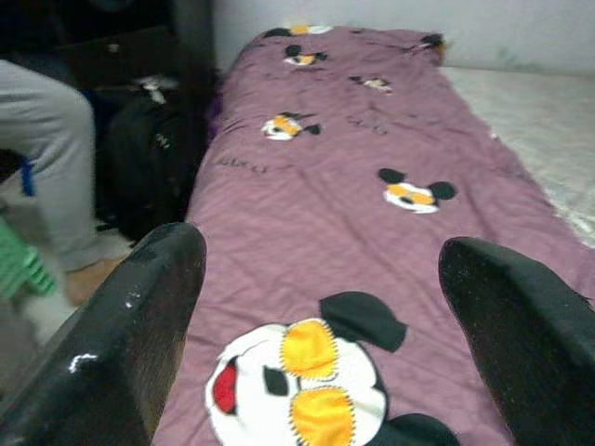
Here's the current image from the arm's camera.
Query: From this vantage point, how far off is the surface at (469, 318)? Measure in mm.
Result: 88 millimetres
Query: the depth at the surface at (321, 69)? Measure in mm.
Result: 1082 millimetres
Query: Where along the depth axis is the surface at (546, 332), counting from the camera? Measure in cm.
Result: 6 centimetres
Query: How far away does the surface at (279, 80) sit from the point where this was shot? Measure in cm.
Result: 102 centimetres
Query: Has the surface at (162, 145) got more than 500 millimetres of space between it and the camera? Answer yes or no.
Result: Yes
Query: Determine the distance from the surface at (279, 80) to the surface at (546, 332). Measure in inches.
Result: 41 inches
